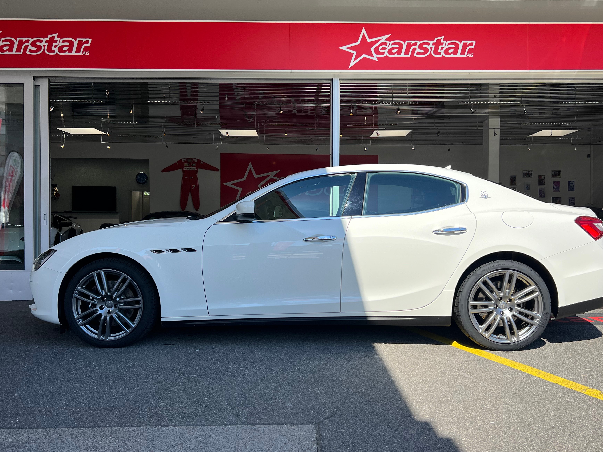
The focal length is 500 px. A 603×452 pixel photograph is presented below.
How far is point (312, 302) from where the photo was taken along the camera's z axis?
13.1 ft

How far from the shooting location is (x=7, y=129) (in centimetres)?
698

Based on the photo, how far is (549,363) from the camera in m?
3.68

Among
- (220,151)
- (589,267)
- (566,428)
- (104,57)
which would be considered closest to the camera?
(566,428)

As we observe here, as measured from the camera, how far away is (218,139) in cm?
1753

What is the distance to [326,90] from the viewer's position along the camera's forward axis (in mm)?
8064

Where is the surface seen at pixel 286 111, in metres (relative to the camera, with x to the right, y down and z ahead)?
(-0.34, -2.68, 11.69)

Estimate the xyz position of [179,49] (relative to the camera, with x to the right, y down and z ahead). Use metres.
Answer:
(-1.63, -2.36, 6.72)

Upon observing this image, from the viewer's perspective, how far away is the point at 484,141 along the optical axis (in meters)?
15.5

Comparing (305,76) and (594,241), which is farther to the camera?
(305,76)

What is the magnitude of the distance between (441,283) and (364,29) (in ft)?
13.6

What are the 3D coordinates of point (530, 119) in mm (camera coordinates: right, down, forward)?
(6201, -2886, 13283)

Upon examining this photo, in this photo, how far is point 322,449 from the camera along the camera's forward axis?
2.40 m

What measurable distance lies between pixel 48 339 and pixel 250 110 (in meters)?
8.31

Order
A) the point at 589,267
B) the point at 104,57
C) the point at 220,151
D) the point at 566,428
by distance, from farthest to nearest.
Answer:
the point at 220,151, the point at 104,57, the point at 589,267, the point at 566,428

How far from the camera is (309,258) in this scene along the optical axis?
3.98 m

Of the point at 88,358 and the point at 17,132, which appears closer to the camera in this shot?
the point at 88,358

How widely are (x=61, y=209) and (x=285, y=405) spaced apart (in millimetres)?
19359

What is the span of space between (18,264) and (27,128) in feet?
6.02

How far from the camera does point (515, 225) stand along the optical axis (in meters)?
3.94

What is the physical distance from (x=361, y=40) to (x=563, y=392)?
5.15 metres

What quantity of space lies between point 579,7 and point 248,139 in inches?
460

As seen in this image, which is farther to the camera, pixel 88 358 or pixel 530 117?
pixel 530 117
